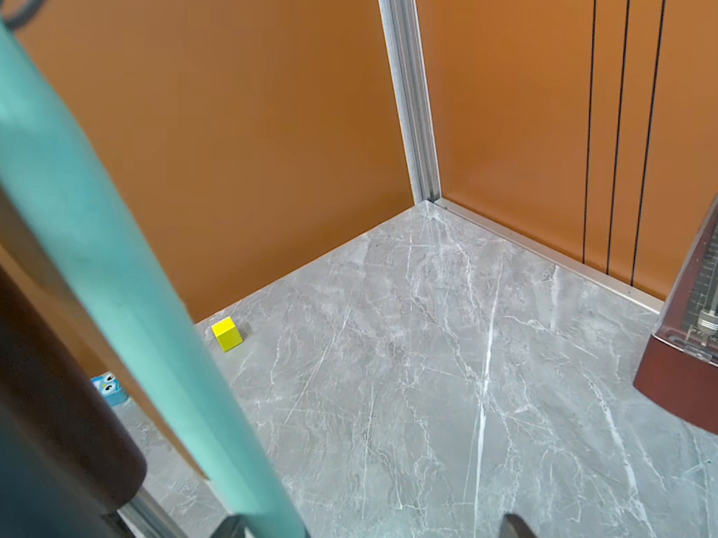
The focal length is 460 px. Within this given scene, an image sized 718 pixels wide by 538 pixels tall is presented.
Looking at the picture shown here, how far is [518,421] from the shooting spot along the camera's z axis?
0.456 metres

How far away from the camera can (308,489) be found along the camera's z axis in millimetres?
453

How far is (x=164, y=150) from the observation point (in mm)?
664

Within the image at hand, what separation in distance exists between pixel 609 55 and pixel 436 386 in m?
0.385

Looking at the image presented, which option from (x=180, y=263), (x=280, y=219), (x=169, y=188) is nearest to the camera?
(x=169, y=188)

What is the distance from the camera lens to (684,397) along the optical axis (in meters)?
0.409

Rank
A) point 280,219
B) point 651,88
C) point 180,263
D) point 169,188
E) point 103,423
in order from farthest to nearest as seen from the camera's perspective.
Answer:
1. point 280,219
2. point 180,263
3. point 169,188
4. point 651,88
5. point 103,423

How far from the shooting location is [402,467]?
44.7 centimetres

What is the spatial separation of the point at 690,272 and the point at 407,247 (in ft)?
1.383

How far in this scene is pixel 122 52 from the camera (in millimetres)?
600

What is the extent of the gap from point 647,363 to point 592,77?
30.2 cm

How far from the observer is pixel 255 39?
66.9 centimetres

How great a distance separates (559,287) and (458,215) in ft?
0.820

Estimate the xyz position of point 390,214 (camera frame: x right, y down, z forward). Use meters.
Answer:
(0.062, -0.098, 0.901)

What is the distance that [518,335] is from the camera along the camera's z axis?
546mm

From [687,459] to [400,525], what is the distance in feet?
0.835

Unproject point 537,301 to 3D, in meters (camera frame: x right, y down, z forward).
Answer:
(0.229, 0.039, 0.583)

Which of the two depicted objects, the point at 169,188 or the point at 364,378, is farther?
the point at 169,188

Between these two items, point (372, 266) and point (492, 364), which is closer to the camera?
point (492, 364)

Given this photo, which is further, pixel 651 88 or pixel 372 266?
pixel 372 266

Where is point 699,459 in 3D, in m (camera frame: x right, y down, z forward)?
(0.293, 0.153, 0.386)

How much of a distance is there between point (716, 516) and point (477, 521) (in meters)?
0.184

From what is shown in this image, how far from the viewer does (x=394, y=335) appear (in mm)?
597
